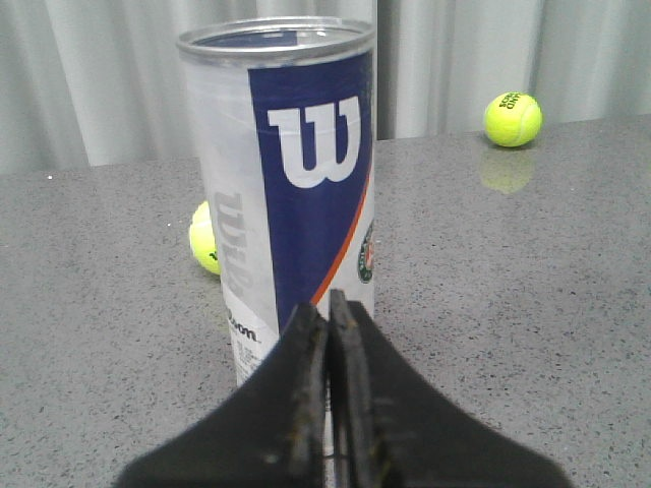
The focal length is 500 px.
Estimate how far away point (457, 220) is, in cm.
47.8
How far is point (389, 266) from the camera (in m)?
0.41
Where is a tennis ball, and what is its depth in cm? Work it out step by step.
Location: (514, 116)
Endpoints: (513, 92), (513, 146)
Size in the image = 146 - 92 = 54 px
Real size ≈ 6.5 cm
Depth = focal length × real size / size in the image = 500 × 6.5 / 54 = 60.2 cm
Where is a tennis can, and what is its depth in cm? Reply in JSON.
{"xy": [279, 85], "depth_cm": 16.5}
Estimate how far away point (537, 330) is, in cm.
34.1
